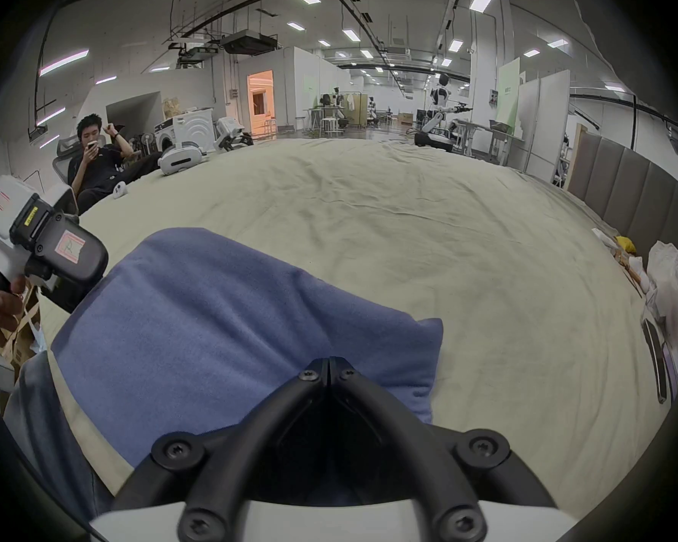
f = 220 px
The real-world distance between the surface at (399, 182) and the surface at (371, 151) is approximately 32 cm.
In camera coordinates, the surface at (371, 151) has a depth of 61 cm.
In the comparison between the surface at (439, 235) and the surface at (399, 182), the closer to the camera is the surface at (439, 235).
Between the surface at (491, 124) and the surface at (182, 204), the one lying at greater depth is the surface at (491, 124).
